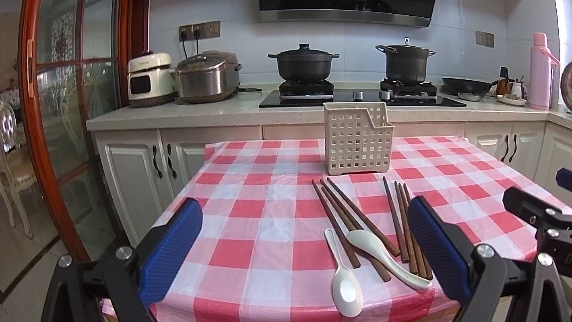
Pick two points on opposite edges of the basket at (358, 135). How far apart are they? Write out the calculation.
Real size ~ 14.6 cm
Edges: (325, 139), (392, 137)
Size in the image = sqrt((392 - 325)**2 + (139 - 137)**2) = 67 px
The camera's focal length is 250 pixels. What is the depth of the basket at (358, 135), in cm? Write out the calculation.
Depth = focal length * real size / size in the image = 250 * 14.6 / 67 = 54.5 cm
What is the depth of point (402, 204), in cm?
40.0
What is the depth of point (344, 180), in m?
0.510
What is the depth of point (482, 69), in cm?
130.5
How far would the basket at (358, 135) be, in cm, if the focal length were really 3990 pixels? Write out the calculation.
Depth = focal length * real size / size in the image = 3990 * 14.6 / 67 = 869.5 cm
